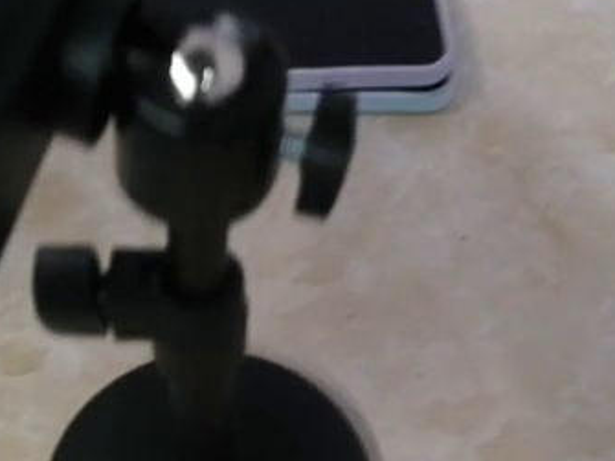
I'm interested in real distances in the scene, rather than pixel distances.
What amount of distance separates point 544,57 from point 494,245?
4.36 inches

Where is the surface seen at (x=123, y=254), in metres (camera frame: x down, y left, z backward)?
(0.005, 0.039, -0.198)

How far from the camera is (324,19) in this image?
0.409 m

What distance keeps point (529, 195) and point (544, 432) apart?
0.348ft

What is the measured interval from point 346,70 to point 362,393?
0.138 meters

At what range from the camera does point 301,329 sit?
356 mm

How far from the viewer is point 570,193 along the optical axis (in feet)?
1.278

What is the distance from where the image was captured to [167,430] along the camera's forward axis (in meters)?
0.320

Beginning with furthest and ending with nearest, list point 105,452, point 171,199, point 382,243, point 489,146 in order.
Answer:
point 489,146, point 382,243, point 105,452, point 171,199

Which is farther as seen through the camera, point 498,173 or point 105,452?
point 498,173

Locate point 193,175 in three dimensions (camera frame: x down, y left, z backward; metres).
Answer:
(-0.008, 0.017, -0.143)

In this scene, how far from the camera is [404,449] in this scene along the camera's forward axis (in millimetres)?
329

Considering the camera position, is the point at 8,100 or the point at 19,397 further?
the point at 19,397

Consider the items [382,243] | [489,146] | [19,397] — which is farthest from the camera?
[489,146]

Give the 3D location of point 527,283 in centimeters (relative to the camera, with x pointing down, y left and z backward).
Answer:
(2.1, -8.8, -36.6)

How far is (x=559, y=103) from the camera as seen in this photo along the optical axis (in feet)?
1.368

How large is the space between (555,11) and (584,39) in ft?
0.072

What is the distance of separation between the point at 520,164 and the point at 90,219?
7.22 inches

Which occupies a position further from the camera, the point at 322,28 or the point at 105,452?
the point at 322,28

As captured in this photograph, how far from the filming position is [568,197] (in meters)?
0.388

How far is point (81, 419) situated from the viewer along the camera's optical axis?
325mm

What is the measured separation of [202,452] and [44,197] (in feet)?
0.547

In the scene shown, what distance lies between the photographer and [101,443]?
0.318m
